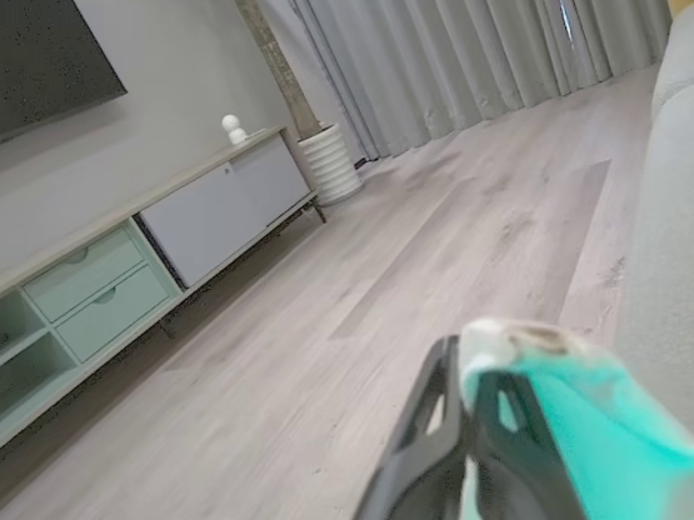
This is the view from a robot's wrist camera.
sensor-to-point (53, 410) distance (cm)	234
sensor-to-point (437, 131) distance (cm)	374
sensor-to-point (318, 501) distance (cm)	114
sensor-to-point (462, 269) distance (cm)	178
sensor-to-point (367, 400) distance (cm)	137
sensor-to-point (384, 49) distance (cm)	366
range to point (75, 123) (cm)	260
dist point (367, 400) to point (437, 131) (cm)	265
